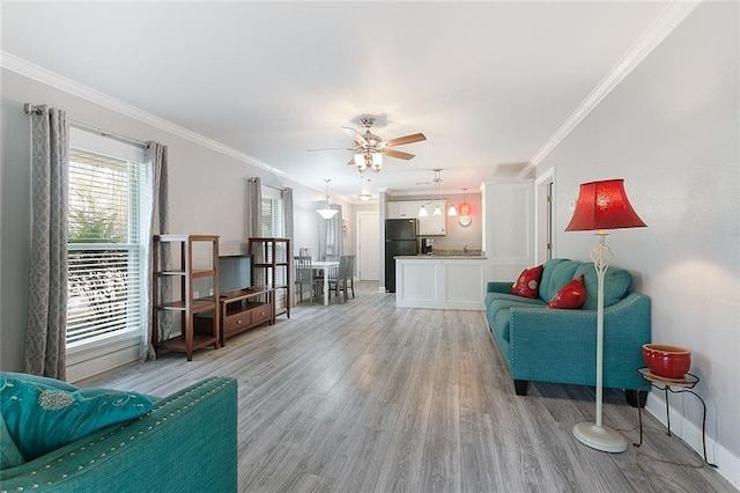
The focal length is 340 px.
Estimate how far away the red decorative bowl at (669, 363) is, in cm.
178.3
